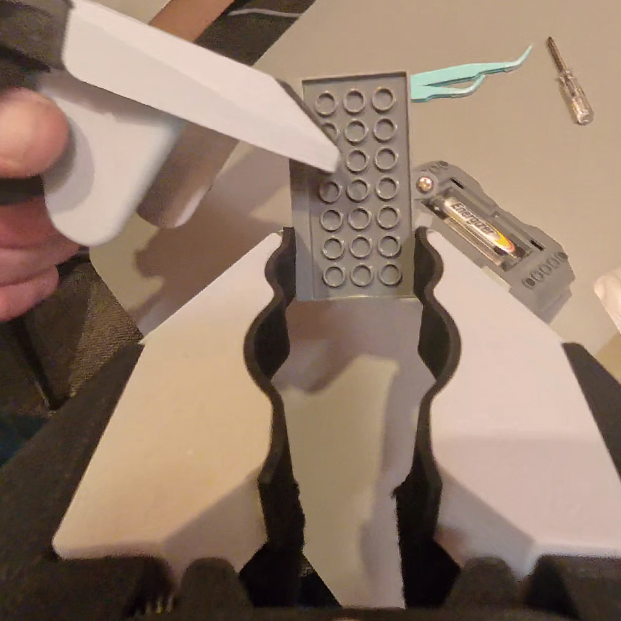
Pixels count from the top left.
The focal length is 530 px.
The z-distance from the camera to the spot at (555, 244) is 26.1 cm.
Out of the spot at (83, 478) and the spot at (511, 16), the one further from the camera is the spot at (511, 16).
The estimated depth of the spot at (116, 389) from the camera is 8.7 cm.
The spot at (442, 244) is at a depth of 12.1 cm.
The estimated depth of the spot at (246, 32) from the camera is 40.2 cm.
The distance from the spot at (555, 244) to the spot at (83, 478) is 25.0 cm.
